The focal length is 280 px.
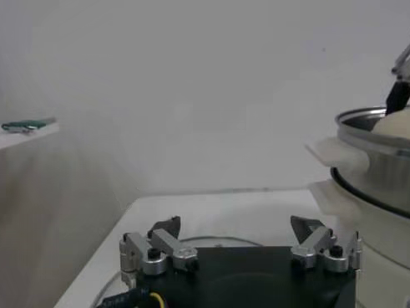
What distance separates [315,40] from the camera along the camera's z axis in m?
0.58

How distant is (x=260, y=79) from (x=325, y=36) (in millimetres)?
164

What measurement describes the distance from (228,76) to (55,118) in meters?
0.39

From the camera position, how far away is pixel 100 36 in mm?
620

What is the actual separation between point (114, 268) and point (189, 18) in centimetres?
50.6

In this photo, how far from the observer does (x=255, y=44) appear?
0.59 metres

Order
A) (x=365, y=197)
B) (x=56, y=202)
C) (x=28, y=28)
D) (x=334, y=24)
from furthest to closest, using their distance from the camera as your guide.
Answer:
(x=56, y=202)
(x=28, y=28)
(x=334, y=24)
(x=365, y=197)

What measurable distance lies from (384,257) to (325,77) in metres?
0.44

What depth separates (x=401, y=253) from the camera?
25.4 cm

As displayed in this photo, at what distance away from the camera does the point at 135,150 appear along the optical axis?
2.251 feet

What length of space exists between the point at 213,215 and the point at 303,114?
0.31m

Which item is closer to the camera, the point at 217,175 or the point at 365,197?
the point at 365,197

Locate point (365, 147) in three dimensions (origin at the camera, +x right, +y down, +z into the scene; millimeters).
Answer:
(164, -6, 270)

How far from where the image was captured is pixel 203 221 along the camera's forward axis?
1.847 feet

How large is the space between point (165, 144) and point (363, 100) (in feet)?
1.55

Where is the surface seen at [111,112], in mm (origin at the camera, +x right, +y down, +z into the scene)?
(-219, -98, 664)

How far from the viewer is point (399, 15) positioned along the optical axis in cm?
54.7

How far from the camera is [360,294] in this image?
1.019ft

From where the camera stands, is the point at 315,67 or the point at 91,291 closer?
the point at 91,291

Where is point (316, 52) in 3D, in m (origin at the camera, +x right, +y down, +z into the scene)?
(0.245, -0.222, 0.586)

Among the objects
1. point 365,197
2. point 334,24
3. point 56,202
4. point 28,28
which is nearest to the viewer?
point 365,197

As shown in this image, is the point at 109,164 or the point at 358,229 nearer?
the point at 358,229

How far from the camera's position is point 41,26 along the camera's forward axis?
0.62 meters
